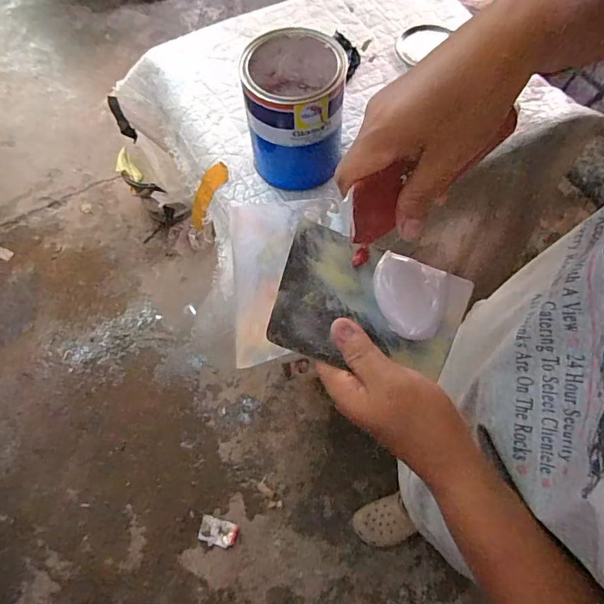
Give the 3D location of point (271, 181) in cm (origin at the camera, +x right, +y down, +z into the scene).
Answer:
(-5.8, -22.9, 88.5)

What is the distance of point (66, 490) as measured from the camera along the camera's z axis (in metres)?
1.40

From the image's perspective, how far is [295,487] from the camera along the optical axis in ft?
4.53

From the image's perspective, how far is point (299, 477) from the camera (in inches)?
54.78

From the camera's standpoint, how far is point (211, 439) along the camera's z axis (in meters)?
1.43

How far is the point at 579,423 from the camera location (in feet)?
1.00

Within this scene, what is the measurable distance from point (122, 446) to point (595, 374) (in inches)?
56.01

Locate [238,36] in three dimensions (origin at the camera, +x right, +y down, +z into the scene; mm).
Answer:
(-143, -600, 1063)

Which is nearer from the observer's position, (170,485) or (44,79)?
(170,485)

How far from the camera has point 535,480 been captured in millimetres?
325

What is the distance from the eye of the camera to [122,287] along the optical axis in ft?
5.54

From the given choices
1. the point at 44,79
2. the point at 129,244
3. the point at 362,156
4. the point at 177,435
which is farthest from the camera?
the point at 44,79

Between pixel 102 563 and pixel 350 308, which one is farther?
pixel 102 563

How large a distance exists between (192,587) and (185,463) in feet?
1.08

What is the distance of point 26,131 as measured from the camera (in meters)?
2.06

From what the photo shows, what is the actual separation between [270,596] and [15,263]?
1.46 metres

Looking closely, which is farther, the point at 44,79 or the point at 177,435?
the point at 44,79

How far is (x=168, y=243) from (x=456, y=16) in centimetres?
117.9

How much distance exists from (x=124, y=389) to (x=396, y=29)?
1293 mm

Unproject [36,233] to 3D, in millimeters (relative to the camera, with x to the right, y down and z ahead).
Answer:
(-1030, -266, 1810)

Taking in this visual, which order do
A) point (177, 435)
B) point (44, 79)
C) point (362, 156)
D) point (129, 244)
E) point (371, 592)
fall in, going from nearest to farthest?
1. point (362, 156)
2. point (371, 592)
3. point (177, 435)
4. point (129, 244)
5. point (44, 79)

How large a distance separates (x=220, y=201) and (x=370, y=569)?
1.09 m

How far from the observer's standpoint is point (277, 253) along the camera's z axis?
1.252 ft
